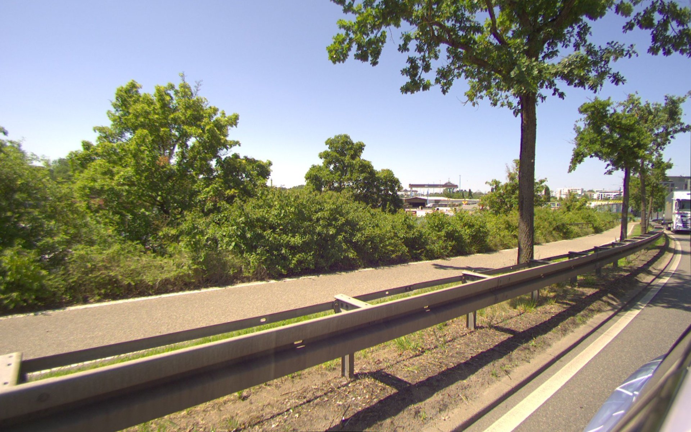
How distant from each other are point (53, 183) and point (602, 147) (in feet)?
57.8

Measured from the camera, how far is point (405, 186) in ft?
55.8

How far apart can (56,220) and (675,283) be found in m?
12.0

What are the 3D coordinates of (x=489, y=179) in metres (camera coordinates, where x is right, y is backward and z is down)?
(10.13, -24.37, -2.11)

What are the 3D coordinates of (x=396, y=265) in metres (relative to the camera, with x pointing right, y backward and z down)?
(1.29, -8.24, 1.20)

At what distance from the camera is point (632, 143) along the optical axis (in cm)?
1430

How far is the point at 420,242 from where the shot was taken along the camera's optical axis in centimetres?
967

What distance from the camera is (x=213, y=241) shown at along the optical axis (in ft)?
22.5

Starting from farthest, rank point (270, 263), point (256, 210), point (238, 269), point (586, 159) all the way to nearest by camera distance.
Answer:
point (586, 159) → point (256, 210) → point (270, 263) → point (238, 269)

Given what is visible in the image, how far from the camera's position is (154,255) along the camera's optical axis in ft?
21.7

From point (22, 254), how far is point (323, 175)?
11592mm

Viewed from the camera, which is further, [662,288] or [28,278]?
[662,288]

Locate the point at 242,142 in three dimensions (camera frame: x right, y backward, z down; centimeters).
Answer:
(-226, -817, -153)

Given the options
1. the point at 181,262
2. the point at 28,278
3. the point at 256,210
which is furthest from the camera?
the point at 256,210

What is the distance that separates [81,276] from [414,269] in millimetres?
6049

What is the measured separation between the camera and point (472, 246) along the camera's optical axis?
1132 centimetres

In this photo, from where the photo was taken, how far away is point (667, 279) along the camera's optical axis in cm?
827

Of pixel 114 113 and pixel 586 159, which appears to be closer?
pixel 114 113

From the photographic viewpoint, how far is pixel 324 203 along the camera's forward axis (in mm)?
8212

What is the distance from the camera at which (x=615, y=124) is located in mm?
14818

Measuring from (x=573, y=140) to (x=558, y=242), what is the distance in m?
4.92

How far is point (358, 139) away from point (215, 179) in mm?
9540

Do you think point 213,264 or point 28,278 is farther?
point 213,264
